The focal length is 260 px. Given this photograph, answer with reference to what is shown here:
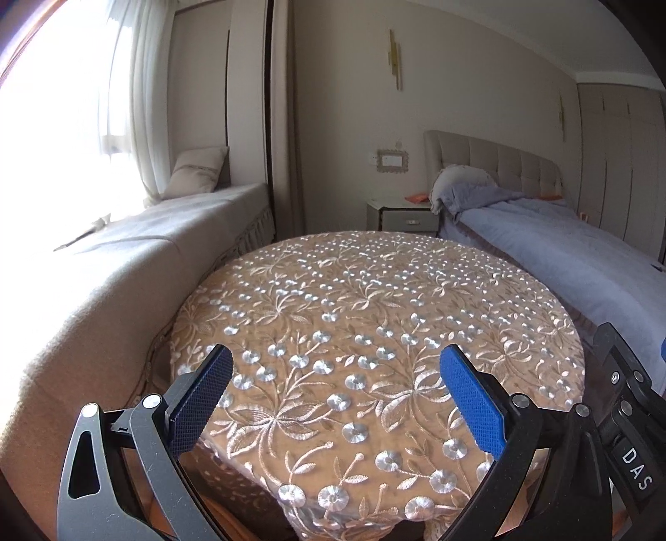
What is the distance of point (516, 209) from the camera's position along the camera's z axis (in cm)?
139.4

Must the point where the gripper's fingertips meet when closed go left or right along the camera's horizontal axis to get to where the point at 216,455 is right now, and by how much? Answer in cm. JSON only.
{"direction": "left", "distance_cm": 11.2}

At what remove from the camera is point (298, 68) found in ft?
4.81

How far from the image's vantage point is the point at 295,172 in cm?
165.4

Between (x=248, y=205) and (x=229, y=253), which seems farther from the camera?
(x=248, y=205)

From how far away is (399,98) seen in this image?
1.65m

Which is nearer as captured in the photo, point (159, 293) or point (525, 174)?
point (159, 293)

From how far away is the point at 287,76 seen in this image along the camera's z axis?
1.20m

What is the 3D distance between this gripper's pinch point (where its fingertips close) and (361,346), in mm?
205

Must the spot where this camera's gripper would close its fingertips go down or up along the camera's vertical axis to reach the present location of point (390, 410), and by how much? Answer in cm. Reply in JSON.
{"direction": "down", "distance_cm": 9.9}

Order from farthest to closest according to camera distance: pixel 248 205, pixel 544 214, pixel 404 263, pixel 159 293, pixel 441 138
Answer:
pixel 441 138, pixel 544 214, pixel 248 205, pixel 404 263, pixel 159 293

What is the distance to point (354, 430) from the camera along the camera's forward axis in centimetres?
21.1

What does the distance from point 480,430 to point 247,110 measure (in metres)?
1.74

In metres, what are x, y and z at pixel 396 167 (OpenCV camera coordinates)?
(0.508, -0.906, 1.919)

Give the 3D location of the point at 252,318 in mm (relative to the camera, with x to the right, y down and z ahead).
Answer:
(-126, 63, 381)

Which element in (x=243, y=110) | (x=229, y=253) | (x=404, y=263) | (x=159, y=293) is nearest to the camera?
(x=159, y=293)

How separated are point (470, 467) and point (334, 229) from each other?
2.02m

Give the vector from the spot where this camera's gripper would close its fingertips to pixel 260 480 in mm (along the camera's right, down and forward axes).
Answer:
(-62, 137, 31)

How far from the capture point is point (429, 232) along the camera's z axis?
1.75m

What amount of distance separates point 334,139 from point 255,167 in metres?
0.70

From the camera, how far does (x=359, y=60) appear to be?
1482 millimetres

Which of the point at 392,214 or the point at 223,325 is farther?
the point at 392,214

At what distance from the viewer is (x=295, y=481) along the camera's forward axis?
0.16m

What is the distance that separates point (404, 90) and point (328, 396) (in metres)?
2.23

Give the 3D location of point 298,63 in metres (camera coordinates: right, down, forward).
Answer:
(-0.279, -1.660, 1.445)

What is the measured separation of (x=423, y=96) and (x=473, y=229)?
4.141ft

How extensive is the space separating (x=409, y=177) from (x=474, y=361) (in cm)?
198.1
